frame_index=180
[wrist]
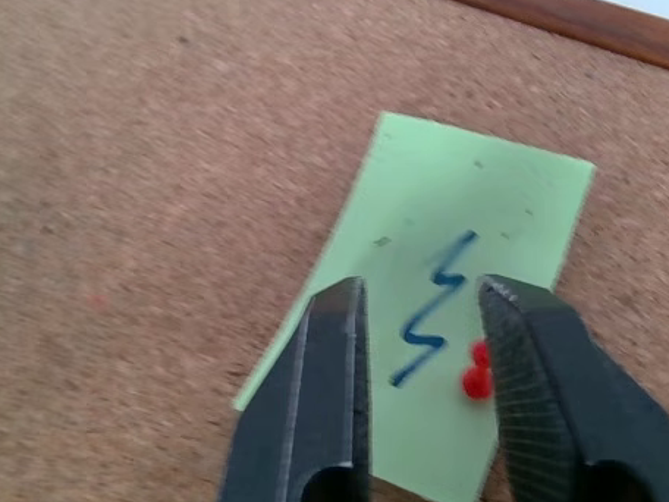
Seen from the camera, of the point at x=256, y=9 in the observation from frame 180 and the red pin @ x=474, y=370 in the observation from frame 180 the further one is the point at x=256, y=9 in the observation from frame 180.
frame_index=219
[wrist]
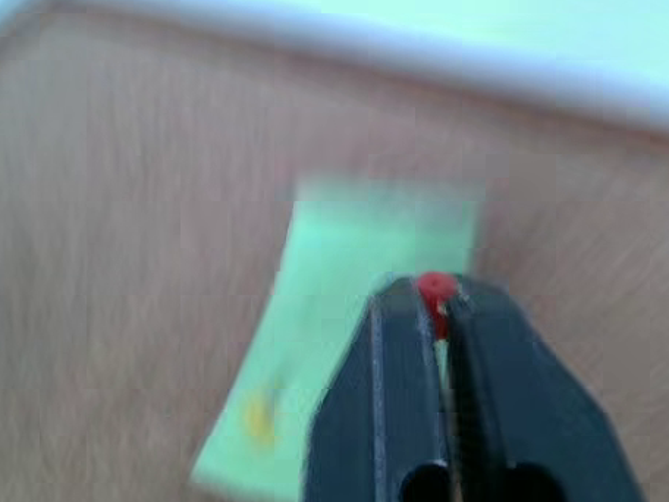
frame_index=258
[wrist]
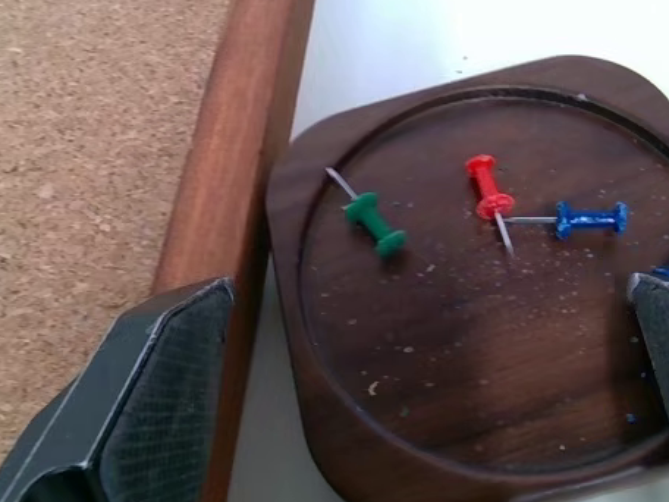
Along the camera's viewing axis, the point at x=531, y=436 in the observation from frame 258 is 96 mm out.
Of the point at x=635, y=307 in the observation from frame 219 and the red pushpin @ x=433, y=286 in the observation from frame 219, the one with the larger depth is the point at x=635, y=307 in the observation from frame 219.
